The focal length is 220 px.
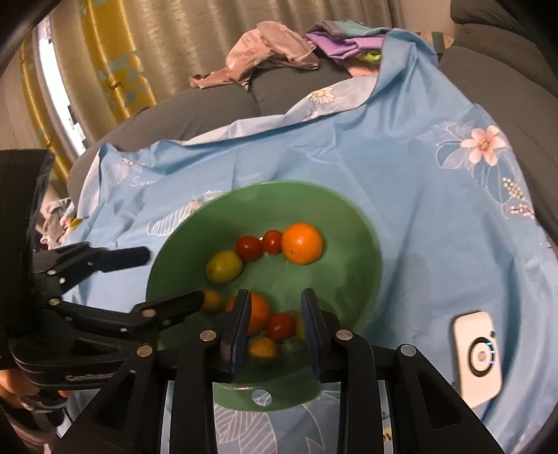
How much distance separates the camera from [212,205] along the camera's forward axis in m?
0.235

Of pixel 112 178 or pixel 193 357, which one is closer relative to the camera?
pixel 193 357

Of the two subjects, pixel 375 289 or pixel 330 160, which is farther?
pixel 330 160

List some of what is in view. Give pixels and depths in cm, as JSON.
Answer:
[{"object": "tomato", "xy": [281, 326], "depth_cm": 17.6}, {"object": "blue cloth", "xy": [436, 217], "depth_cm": 23.8}]

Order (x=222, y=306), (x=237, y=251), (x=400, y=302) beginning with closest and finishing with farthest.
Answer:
(x=400, y=302), (x=222, y=306), (x=237, y=251)

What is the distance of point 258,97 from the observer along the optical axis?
47.6 cm

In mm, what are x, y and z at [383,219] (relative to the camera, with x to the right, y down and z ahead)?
(141, -27, 260)

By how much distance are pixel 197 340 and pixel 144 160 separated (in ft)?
1.876

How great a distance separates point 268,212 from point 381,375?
0.699ft

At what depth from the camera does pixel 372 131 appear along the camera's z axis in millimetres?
417

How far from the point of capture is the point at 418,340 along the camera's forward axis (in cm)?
15.3

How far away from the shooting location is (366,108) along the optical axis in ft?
1.325

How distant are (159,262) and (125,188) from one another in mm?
485

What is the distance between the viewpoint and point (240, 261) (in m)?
0.242

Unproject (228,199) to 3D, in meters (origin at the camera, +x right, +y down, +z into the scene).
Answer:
(-0.056, -0.046, 0.240)

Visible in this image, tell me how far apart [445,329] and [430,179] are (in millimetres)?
253

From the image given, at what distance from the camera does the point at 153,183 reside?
0.510m

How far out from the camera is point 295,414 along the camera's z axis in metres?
0.136
